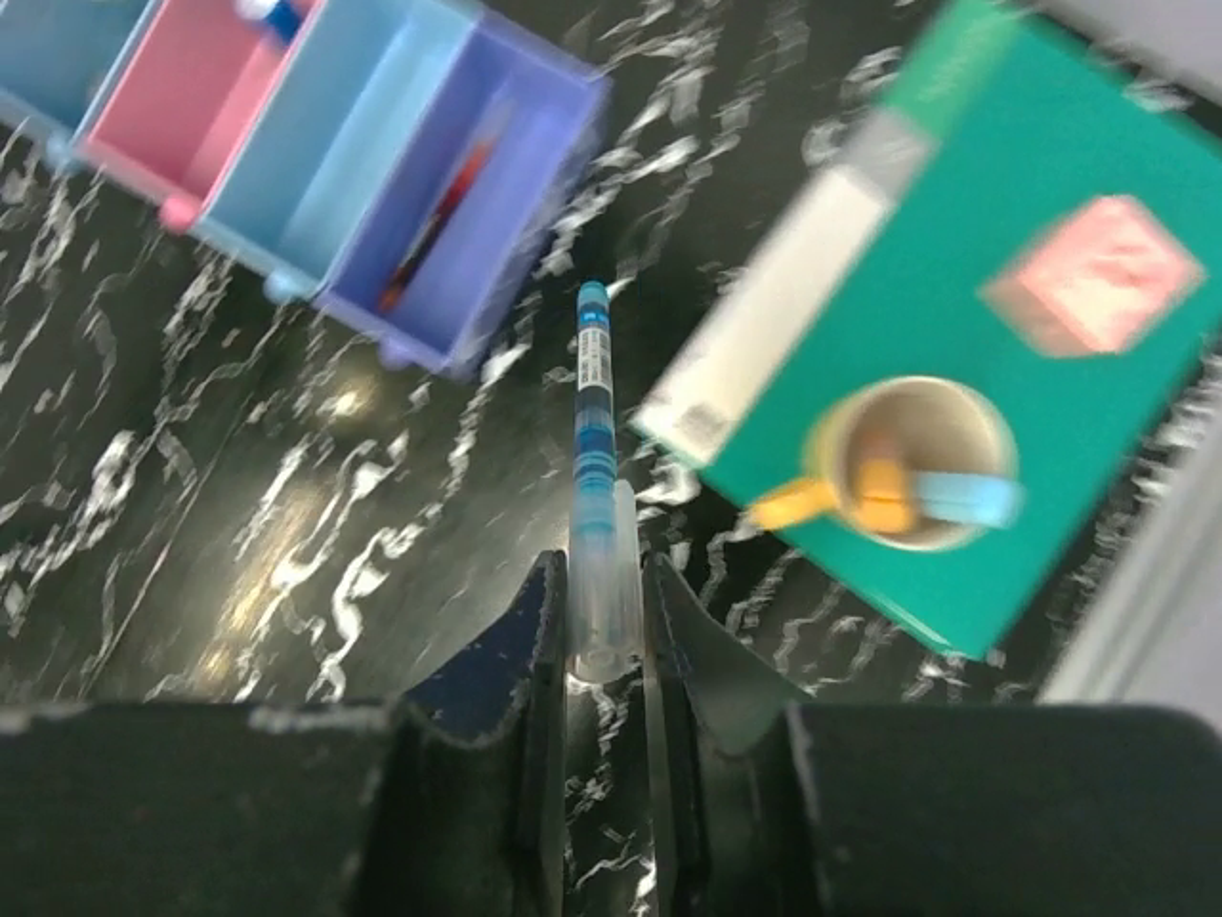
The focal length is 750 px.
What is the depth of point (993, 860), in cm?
2.9
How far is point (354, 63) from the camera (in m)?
0.427
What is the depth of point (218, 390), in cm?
45.9
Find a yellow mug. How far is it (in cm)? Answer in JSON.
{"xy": [944, 425], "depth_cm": 35.6}
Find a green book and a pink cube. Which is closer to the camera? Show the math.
Green book: at (999, 132), depth ≈ 42.6 cm
Pink cube: at (1093, 287), depth ≈ 37.9 cm
Compare the depths: 37.9 < 42.6
Answer: pink cube
